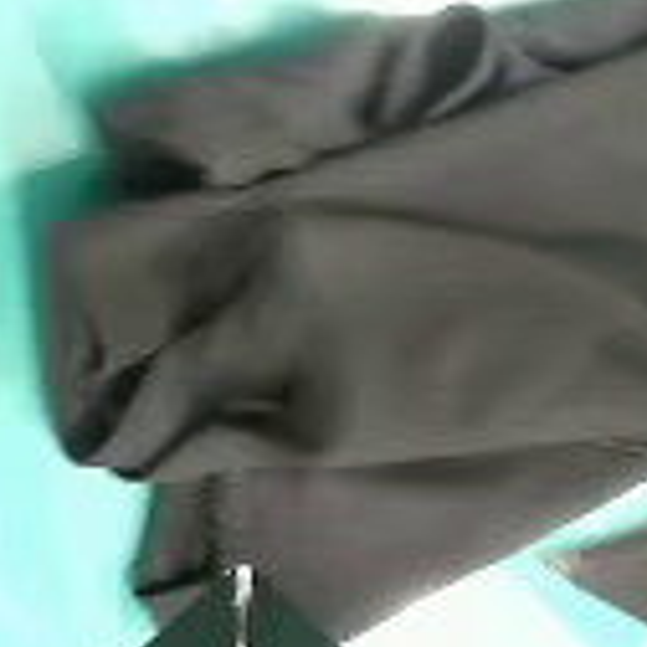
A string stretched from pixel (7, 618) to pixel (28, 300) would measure 9.2 cm.
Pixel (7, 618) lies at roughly 33.5 cm from the camera.
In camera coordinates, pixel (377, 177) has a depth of 36.1 cm.
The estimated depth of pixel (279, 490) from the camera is 36.9 cm.
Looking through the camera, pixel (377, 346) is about 37.2 cm away.
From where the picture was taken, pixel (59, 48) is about 29.8 cm away.
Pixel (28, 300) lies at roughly 31.2 cm from the camera.
